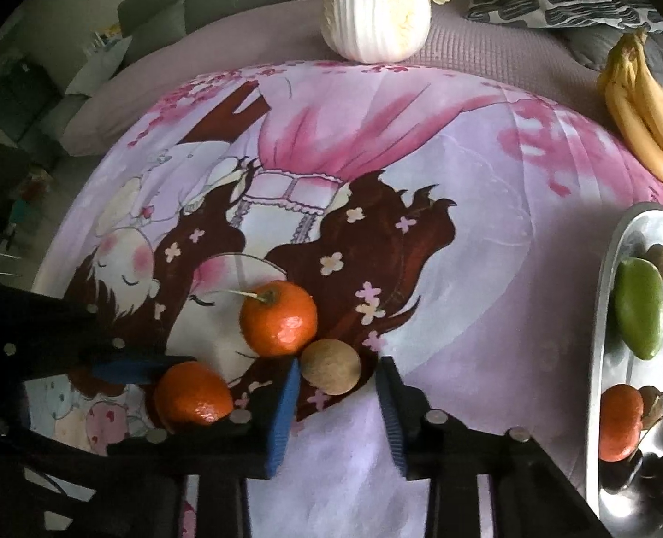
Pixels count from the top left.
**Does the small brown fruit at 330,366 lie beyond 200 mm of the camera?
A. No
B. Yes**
A

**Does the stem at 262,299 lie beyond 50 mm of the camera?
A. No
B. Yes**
B

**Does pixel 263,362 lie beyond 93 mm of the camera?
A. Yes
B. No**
A

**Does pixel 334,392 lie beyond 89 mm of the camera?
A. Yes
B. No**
A

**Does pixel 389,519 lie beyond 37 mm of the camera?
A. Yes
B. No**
A

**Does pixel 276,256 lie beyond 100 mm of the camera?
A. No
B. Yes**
B

